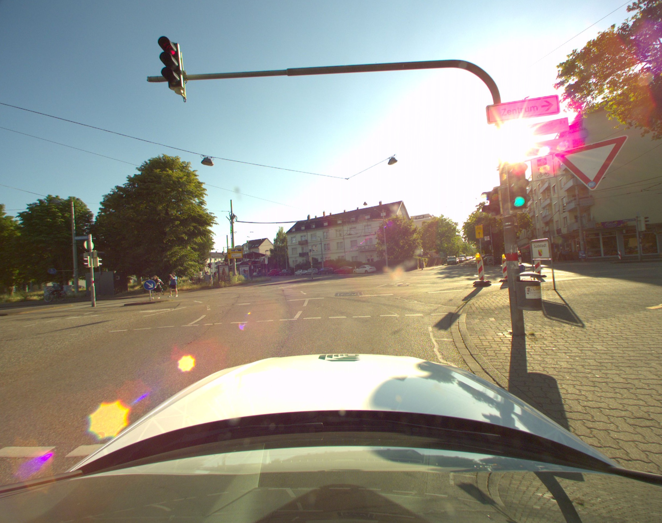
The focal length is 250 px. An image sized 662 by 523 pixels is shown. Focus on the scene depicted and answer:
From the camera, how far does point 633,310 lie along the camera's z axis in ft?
17.4

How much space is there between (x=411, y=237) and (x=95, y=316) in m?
44.0

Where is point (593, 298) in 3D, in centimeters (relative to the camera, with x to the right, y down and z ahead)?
(708, 103, 680)

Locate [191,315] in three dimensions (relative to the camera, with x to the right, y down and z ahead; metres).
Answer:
(-5.09, 1.93, 8.76)

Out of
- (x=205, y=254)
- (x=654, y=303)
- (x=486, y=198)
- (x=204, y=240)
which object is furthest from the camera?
(x=205, y=254)

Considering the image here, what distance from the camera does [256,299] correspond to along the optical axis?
12110 millimetres

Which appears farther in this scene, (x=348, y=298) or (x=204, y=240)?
(x=204, y=240)

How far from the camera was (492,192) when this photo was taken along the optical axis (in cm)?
495

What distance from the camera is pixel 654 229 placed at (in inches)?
1073

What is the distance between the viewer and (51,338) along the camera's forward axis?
681 cm

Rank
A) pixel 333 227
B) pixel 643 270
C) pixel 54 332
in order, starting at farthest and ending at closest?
pixel 333 227, pixel 643 270, pixel 54 332

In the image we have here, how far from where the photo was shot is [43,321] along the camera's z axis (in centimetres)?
1048

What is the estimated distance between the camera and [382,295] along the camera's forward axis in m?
10.9

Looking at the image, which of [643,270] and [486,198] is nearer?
[486,198]

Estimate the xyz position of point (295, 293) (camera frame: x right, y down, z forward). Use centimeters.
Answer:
(-218, 177, 1331)

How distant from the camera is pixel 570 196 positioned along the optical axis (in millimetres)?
32936

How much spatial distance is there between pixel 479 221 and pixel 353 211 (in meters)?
41.9

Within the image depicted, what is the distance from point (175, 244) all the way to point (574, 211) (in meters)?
50.5

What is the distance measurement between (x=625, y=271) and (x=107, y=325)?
24381 millimetres

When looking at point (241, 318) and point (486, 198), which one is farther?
point (241, 318)

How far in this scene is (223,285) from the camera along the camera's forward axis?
29.2m

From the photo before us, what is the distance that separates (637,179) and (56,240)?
70.0 meters

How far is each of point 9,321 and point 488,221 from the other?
50.4 m
